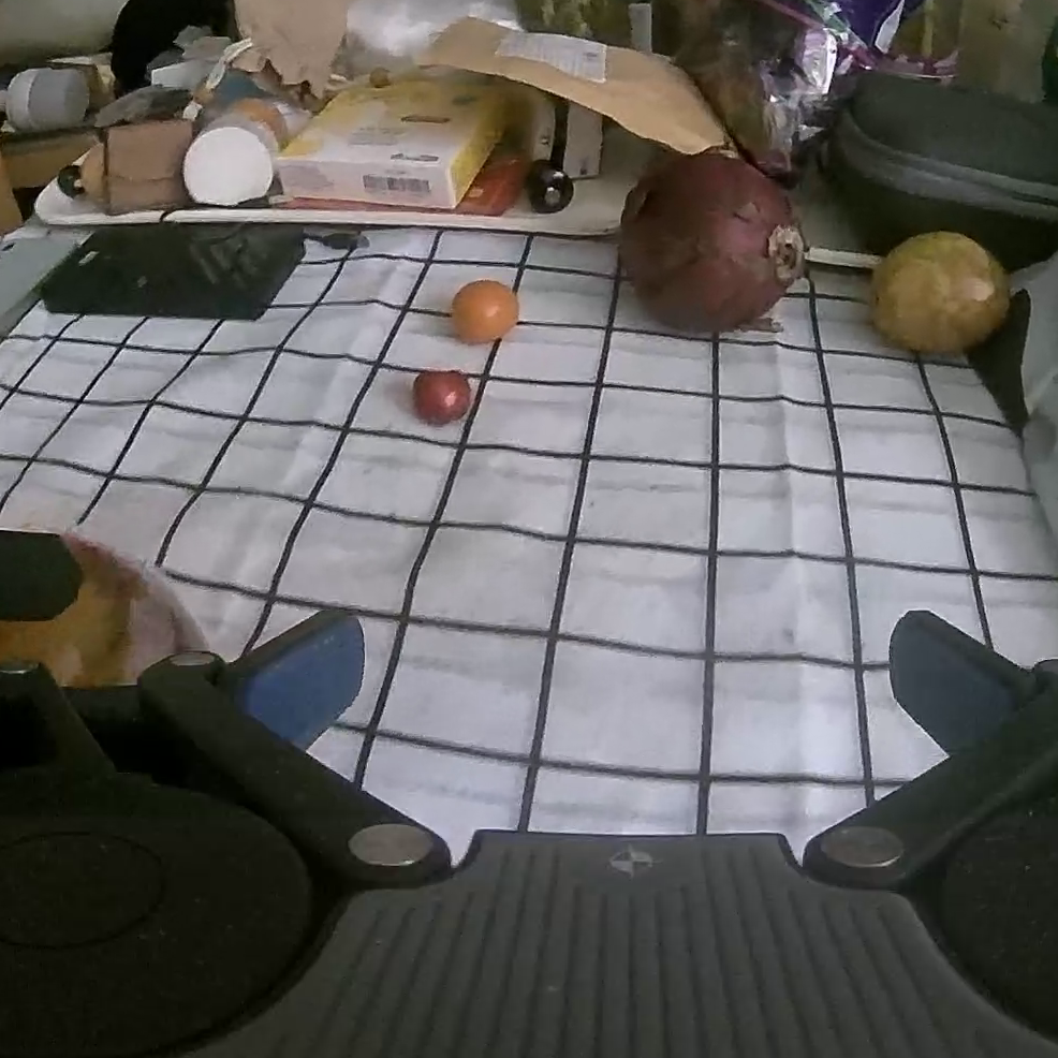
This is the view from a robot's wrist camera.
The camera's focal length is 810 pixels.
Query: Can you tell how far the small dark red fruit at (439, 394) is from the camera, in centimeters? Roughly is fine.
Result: The distance from the camera to the small dark red fruit at (439, 394) is 30 cm.
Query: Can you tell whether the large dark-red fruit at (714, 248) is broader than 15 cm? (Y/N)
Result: N.
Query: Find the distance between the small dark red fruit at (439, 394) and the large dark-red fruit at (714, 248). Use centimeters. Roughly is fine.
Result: Between the small dark red fruit at (439, 394) and the large dark-red fruit at (714, 248), the distance is 12 cm.
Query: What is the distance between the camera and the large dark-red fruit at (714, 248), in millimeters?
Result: Measured from the camera, the large dark-red fruit at (714, 248) is 312 mm away.
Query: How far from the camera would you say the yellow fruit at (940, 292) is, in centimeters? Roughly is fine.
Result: The yellow fruit at (940, 292) lies at roughly 32 cm from the camera.
